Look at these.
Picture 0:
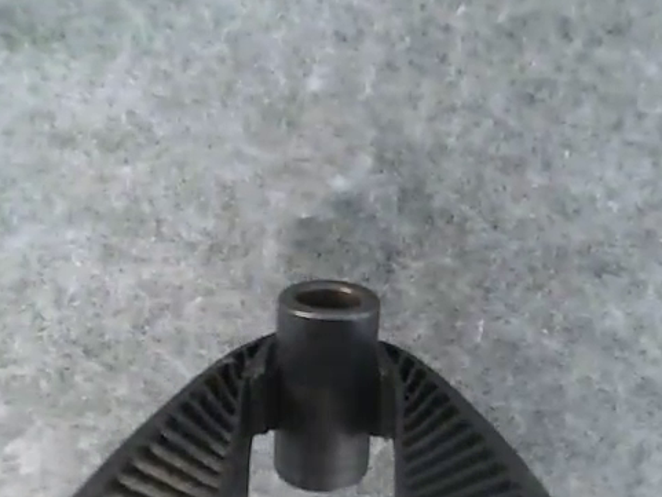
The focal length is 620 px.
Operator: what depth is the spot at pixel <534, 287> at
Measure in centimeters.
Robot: 14.3 cm
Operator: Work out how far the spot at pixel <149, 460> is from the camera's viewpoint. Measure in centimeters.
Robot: 9.2 cm
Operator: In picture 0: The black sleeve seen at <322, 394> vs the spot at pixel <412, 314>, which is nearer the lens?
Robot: the black sleeve seen at <322, 394>
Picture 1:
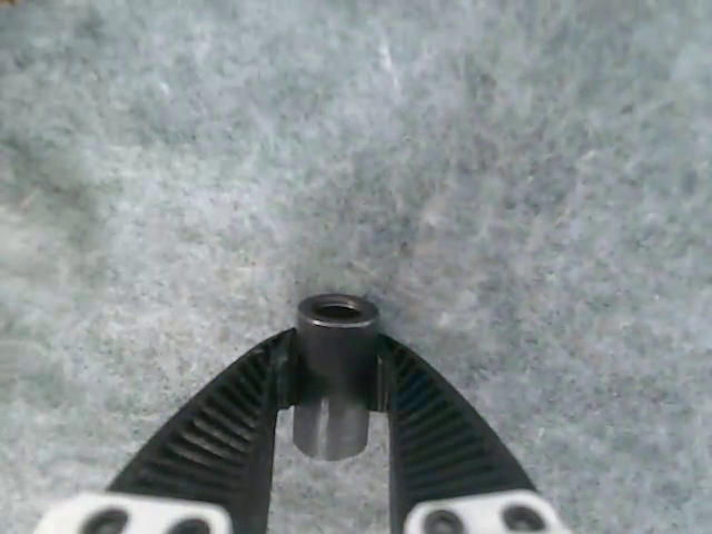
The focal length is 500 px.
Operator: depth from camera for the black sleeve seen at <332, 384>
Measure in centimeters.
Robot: 11.1 cm
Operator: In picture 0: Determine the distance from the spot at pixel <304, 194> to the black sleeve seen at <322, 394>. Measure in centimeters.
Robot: 4.9 cm
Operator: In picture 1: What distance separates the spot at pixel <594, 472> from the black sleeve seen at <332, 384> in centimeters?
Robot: 8.1 cm
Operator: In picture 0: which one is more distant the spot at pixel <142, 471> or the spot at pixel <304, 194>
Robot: the spot at pixel <304, 194>
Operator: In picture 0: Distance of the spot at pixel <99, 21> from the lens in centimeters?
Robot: 14.1 cm
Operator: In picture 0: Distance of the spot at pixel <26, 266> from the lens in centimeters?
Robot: 14.2 cm
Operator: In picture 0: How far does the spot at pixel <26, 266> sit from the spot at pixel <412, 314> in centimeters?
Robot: 8.7 cm
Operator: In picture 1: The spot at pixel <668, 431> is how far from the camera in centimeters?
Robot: 13.4 cm
